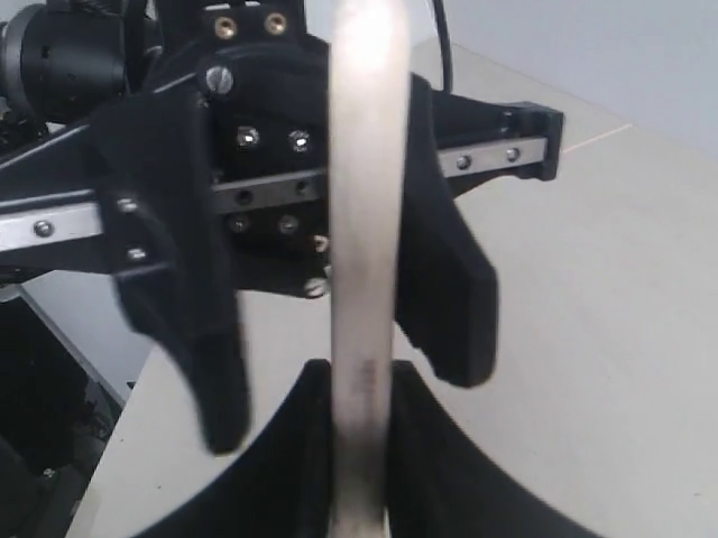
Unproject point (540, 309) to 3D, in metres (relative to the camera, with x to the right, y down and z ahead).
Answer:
(0.166, 0.057, 0.505)

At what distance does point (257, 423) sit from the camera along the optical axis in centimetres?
52.5

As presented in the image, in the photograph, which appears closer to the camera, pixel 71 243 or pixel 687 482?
pixel 71 243

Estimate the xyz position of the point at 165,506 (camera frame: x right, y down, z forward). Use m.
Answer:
(-0.164, 0.222, 0.478)

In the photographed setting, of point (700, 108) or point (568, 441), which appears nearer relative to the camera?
point (568, 441)

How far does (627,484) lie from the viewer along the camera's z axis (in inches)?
13.27

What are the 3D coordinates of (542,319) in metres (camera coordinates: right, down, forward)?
(0.164, 0.064, 0.492)

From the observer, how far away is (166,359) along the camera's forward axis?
708mm

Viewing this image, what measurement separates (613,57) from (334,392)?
2.576 feet

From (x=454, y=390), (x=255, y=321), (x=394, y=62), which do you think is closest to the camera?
(x=394, y=62)

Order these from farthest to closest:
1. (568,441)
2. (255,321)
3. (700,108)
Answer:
1. (255,321)
2. (700,108)
3. (568,441)

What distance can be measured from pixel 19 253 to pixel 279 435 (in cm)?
9.9

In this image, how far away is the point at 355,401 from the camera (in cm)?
9.0

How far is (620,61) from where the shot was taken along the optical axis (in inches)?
28.35

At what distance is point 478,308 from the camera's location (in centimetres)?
9.8

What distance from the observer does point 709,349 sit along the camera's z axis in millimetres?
398

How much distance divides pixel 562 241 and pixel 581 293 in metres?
0.10

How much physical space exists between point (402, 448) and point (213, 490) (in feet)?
0.10

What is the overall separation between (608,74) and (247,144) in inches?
29.67

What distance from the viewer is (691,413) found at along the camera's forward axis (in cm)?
36.1

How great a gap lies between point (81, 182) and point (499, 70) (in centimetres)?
122.6

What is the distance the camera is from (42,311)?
1.35m

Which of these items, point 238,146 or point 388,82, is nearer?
point 388,82
